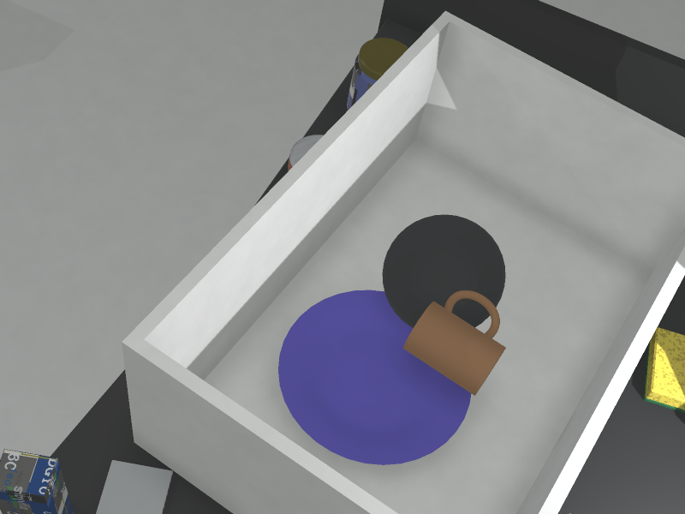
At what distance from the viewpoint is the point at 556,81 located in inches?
44.04

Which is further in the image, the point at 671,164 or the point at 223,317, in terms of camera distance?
the point at 671,164

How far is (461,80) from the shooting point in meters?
1.204

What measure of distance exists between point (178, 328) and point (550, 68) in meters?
0.554

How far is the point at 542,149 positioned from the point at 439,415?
37.9 cm

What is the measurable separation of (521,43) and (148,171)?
127.1cm

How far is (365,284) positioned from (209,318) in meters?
0.266

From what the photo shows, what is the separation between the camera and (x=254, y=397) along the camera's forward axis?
106.1cm

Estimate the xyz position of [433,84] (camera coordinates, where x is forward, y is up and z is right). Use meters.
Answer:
(1.235, 0.229, 0.121)

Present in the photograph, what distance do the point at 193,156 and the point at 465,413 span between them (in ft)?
5.093

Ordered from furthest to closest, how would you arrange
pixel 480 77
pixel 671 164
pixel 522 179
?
pixel 522 179, pixel 480 77, pixel 671 164

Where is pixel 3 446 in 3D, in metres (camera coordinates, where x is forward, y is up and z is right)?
(1.934, -0.395, -0.705)

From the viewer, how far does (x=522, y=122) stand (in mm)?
1192

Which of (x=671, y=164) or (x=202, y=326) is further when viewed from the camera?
(x=671, y=164)

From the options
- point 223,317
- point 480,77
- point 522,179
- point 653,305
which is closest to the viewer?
point 653,305

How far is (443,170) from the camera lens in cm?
129.8

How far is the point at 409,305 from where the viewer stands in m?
1.130

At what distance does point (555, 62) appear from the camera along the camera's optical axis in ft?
4.573

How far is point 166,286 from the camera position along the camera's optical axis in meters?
2.210

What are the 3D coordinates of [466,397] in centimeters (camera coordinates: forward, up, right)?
(107.6, -16.2, 14.3)

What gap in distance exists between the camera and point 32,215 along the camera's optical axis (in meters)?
2.276

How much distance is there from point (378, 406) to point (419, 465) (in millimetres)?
82
